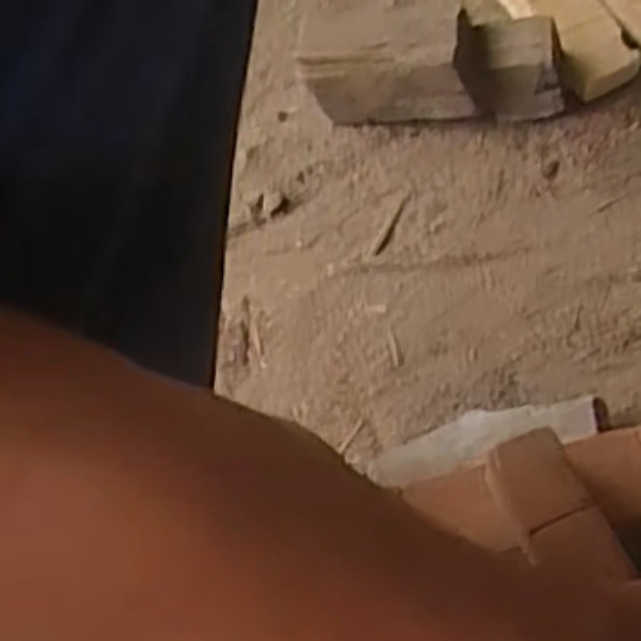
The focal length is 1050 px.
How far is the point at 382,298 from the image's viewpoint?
597mm

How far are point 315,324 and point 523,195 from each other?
14.4 centimetres

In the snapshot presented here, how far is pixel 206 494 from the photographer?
222mm

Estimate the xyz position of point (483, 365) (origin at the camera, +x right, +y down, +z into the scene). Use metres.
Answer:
(0.090, 0.025, 0.575)

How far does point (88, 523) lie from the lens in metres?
0.205

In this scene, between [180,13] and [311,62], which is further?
[311,62]

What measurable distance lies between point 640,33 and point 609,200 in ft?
0.367

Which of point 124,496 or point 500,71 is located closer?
point 124,496

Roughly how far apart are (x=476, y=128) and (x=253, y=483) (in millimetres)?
440

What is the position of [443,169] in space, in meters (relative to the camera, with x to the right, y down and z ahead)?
(0.074, -0.090, 0.624)

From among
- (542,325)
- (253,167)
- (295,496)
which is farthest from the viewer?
(253,167)

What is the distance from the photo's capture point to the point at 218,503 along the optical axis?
0.224 metres

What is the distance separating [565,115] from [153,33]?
416mm

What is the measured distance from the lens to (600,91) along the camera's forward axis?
0.621 metres

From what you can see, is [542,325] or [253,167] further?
[253,167]

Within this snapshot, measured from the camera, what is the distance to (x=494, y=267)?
1.951 feet

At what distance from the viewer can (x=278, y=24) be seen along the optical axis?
0.674 meters

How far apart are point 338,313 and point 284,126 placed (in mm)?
129

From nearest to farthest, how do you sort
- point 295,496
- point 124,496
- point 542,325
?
point 124,496 → point 295,496 → point 542,325

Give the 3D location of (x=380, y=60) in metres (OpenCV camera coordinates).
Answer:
(0.033, -0.143, 0.579)

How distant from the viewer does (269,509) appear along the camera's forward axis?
237 millimetres

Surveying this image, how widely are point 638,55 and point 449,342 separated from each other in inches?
8.28

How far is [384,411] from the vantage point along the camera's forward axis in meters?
0.574
